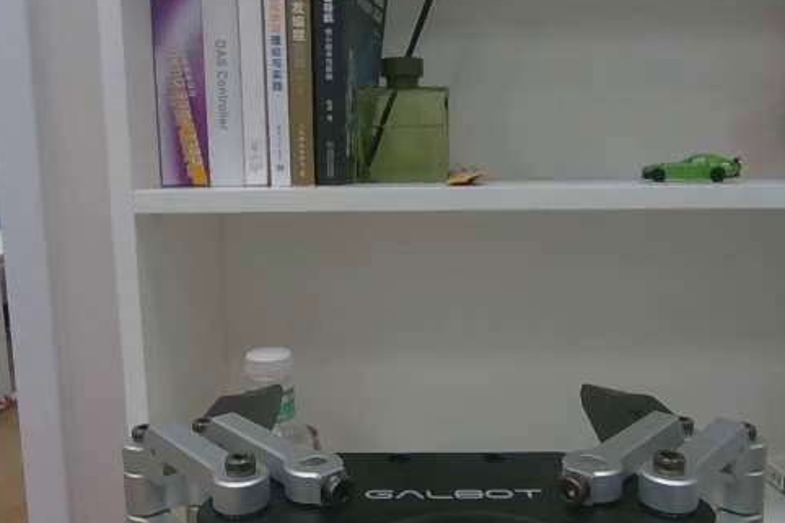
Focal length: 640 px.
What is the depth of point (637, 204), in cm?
43.0
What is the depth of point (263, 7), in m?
0.528
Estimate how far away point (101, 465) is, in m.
0.792
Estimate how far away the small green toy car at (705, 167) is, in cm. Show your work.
True span ≈ 8.5 cm
Endpoints: (645, 167), (741, 167)
Apparent span = 741 - 645 = 96 px
Depth = focal length · true span / apparent span = 640 · 8.5 / 96 = 56.7 cm
